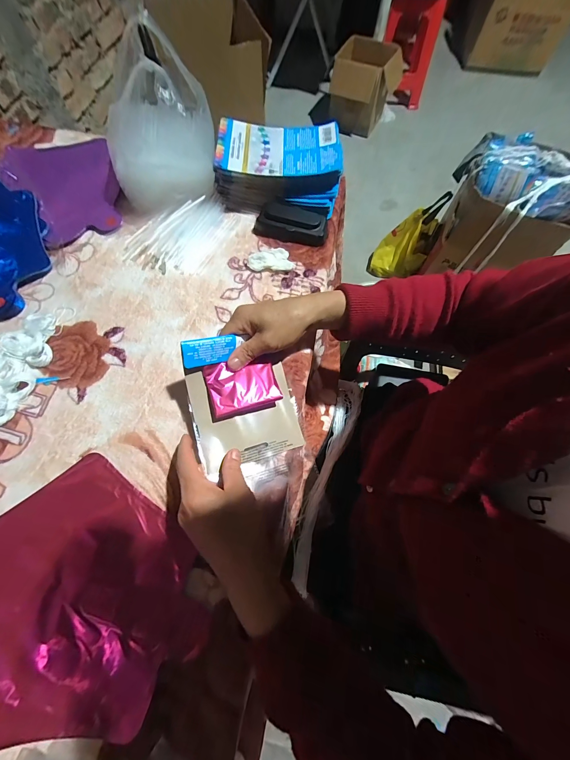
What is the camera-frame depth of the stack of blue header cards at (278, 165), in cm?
44.9
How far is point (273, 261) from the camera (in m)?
0.409
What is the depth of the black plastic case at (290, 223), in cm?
43.4
